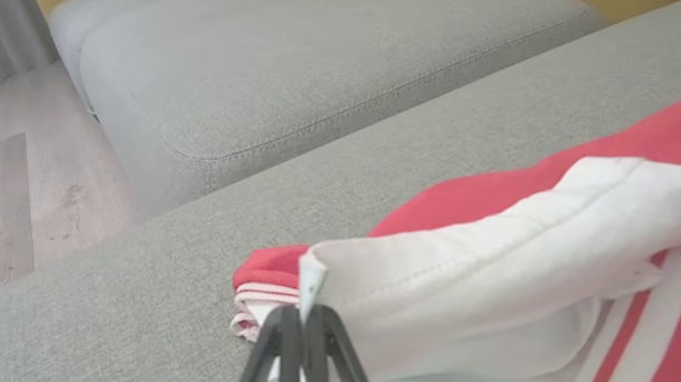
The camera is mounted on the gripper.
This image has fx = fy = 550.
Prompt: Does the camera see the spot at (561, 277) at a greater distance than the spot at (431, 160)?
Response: no

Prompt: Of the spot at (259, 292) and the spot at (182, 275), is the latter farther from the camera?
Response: yes

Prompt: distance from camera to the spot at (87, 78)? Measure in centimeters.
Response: Depth: 121.3 cm.

